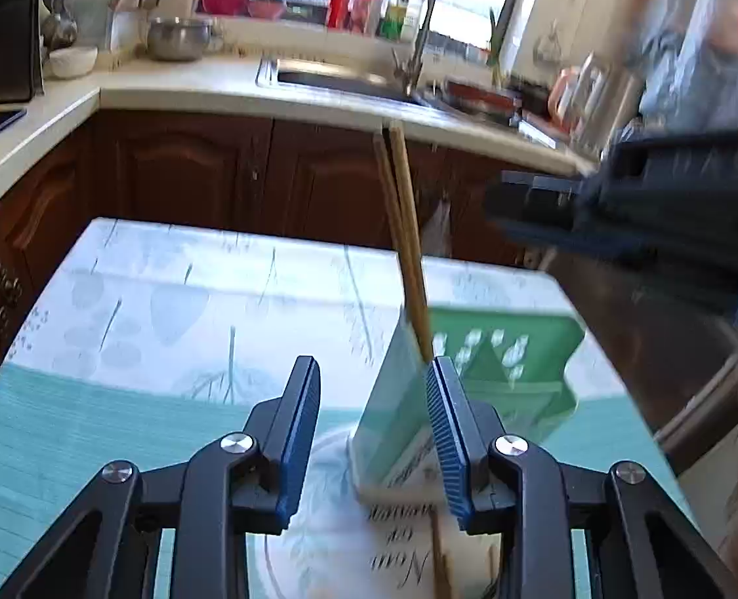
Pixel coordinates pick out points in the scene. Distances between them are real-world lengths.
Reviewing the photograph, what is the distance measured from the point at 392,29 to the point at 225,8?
1.816ft

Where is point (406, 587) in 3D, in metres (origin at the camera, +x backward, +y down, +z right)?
(-0.220, 0.195, 0.025)

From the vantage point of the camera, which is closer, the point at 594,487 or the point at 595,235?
the point at 594,487

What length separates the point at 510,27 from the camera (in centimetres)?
120.0

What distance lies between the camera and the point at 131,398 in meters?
0.275

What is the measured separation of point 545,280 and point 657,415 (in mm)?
431

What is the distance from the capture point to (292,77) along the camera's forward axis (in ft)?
2.931

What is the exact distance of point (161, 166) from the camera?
2.312ft

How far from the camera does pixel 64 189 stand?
534 millimetres

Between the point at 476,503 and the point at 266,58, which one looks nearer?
the point at 476,503

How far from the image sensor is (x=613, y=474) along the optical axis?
0.068 meters

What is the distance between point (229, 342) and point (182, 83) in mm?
605

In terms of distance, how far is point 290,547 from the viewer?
0.226 meters

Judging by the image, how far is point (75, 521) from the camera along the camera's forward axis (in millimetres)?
51

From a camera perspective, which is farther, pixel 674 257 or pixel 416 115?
pixel 416 115

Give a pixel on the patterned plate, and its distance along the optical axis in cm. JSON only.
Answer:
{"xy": [331, 577], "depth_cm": 21.7}

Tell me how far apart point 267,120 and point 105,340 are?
0.554 metres

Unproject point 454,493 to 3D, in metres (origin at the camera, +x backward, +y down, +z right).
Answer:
(-0.079, 0.042, 0.018)
